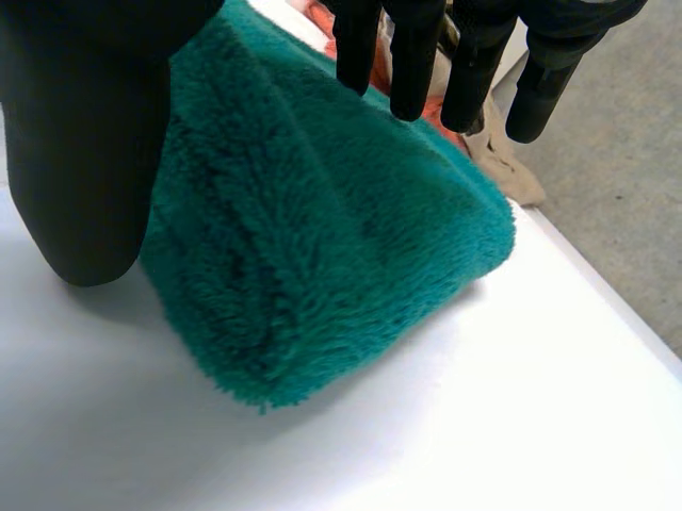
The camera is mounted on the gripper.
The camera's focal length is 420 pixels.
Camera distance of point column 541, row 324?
0.274m

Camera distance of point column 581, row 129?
0.729m

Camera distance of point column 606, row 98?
0.708m

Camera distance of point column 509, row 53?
0.832m

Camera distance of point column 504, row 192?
0.559m

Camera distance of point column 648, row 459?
0.227m

